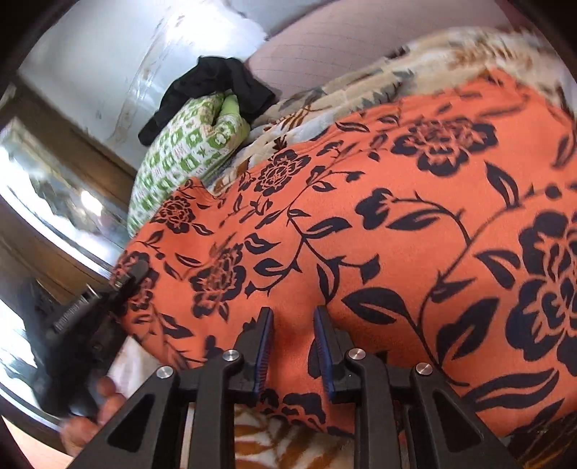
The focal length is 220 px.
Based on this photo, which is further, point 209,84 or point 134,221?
point 134,221

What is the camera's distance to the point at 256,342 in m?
0.09

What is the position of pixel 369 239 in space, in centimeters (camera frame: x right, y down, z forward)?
(4.1, -0.7, 11.1)

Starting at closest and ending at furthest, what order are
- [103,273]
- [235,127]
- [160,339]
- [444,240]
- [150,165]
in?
[444,240] → [160,339] → [235,127] → [150,165] → [103,273]

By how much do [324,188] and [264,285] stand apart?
0.262 feet

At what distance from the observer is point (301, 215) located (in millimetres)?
153

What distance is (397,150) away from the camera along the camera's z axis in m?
0.13

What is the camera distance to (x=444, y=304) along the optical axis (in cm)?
7.5

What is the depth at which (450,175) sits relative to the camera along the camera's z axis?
9.3 cm

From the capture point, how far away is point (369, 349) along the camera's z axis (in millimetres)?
91

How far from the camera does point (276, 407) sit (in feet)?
0.33

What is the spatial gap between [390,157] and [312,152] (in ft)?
0.33

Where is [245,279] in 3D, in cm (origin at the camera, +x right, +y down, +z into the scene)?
(-3.4, 1.9, 15.8)

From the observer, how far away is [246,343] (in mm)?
90

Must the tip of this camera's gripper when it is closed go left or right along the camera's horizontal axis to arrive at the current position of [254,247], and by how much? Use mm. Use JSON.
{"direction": "left", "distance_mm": 31}

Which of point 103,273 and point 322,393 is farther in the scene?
point 103,273

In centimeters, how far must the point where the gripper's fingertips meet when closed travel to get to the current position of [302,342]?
2.2

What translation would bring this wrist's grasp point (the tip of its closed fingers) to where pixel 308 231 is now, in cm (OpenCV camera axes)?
(0.9, -5.1, 1.2)

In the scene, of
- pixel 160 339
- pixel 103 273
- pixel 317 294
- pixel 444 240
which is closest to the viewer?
pixel 444 240

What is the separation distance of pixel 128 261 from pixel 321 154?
0.733ft

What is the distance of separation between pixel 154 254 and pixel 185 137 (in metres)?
0.33

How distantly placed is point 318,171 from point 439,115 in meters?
0.12

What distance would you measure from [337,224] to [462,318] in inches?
3.40

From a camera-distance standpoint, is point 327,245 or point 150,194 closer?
point 327,245

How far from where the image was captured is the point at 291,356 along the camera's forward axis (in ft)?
0.36

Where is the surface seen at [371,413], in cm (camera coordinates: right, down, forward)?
(2.3, 4.6, 4.9)

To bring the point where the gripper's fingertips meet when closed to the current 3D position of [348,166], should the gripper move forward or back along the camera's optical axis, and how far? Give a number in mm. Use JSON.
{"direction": "forward", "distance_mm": 23}
